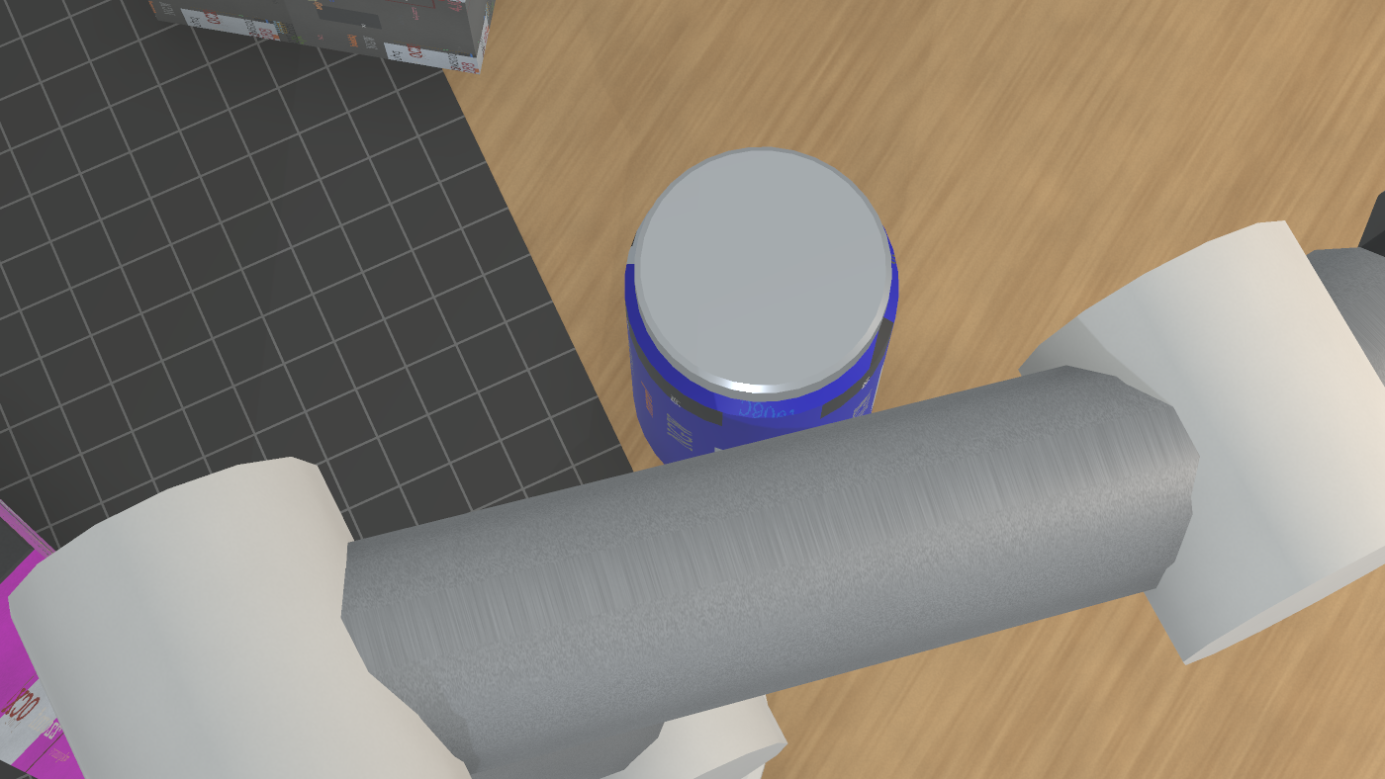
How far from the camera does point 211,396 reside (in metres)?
1.014

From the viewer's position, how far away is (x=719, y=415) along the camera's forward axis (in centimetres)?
88.1

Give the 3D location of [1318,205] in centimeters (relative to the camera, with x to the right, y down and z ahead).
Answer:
(23.4, -6.9, 103.3)

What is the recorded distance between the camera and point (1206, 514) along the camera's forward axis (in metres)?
0.643

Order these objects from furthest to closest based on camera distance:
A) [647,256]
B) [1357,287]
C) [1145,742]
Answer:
[1145,742] → [647,256] → [1357,287]

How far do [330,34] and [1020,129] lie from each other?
0.261 metres

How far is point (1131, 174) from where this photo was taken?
3.399 feet

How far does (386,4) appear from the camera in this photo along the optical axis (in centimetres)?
99.2

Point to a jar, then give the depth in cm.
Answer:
(756, 302), 86.4 cm

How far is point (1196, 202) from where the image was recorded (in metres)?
1.033

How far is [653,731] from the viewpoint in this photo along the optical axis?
80.7 centimetres

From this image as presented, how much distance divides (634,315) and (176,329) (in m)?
0.222

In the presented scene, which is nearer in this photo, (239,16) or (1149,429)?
(1149,429)

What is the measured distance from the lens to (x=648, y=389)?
919mm

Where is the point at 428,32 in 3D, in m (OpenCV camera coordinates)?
(-0.097, -0.131, 1.011)

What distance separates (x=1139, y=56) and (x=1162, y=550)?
436 mm

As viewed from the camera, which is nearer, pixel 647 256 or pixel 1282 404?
pixel 1282 404

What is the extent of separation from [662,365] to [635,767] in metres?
0.136
